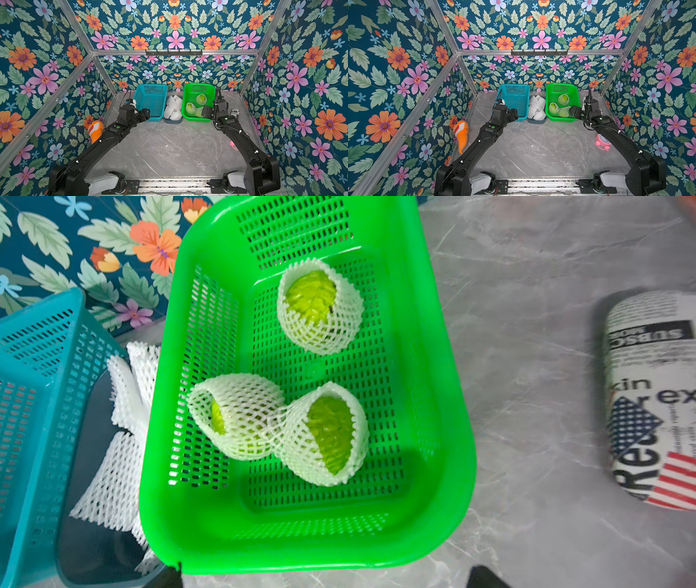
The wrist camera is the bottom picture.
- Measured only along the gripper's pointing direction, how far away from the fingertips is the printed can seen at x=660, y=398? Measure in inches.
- 5.1 inches
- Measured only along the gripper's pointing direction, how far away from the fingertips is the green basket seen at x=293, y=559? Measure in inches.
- 2.9 inches
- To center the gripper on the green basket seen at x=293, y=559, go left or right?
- left
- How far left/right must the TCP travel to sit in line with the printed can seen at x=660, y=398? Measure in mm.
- 245 millimeters right
